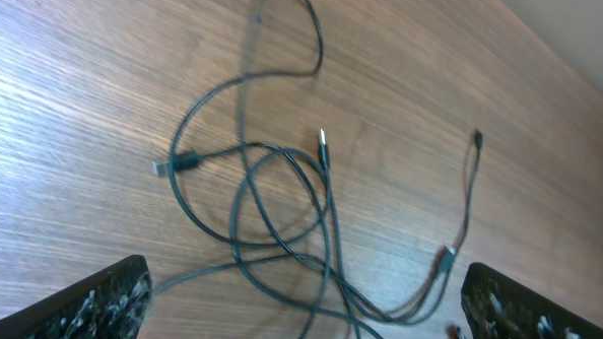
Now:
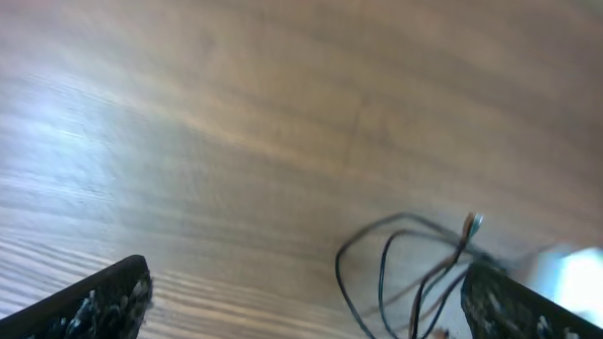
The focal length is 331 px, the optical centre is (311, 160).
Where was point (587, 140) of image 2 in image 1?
[548, 178]
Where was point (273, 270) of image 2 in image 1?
[256, 327]
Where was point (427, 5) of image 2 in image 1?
[429, 27]
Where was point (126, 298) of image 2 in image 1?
on the gripper
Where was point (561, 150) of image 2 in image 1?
[529, 187]
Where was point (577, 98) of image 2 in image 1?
[544, 137]
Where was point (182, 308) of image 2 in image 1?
out of view
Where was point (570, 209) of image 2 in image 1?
[531, 245]
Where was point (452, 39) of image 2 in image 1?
[448, 66]
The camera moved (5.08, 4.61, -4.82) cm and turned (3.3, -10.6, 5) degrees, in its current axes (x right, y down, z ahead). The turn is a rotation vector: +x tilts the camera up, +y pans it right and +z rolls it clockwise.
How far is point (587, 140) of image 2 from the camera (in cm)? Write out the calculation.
Match in image 1: (548, 178)
Lens distortion: small
With the camera's turn undone = (548, 178) rotated by (-3.3, 10.6, -5) degrees = (659, 175)
Disparity in x = 659 - 587 = 72 px
Pixels from centre = 659 - 311 = 348 px
Depth = (focal length · move right - pixels from centre · move ahead) / disparity = (331 · 5.08 - 348 · (-4.82)) / 72 = (1681.48 - (-1677.36)) / 72 = 3358.84 / 72 = 46.7 cm
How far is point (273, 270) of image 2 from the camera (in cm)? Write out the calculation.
Match in image 1: (256, 327)
Lens distortion: small
With the camera's turn undone = (256, 327) rotated by (-3.3, 10.6, -5) degrees = (333, 352)
Disparity in y = 352 - 270 = 82 px
Pixels from centre = 352 - 160 = 192 px
Depth = (focal length · move down - pixels from centre · move ahead) / disparity = (331 · 4.61 - 192 · (-4.82)) / 82 = (1525.91 - (-925.44)) / 82 = 2451.35 / 82 = 29.9 cm
